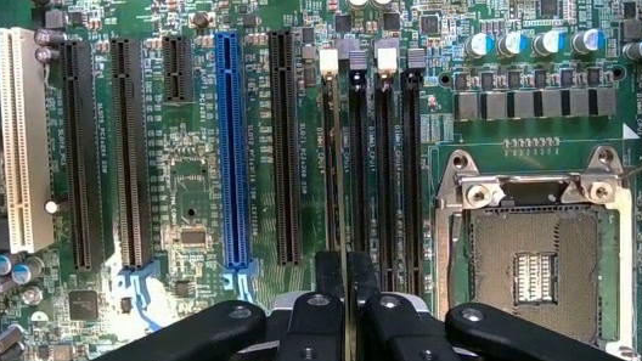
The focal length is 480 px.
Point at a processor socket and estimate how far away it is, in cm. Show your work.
Position in the image: (531, 254)
Edge pixels: (435, 257), (633, 252)
Apparent size = sqrt((633 - 435)^2 + (257 - 252)^2) = 198 px
Real size: about 7.8 cm
Distance = focal length * real size / apparent size = 480 * 7.8 / 198 = 18.9 cm
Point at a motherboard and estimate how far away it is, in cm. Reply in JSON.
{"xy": [198, 201], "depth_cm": 19.5}
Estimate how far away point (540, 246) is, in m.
0.188
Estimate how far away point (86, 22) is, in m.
0.193
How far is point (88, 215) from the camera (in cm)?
18.8
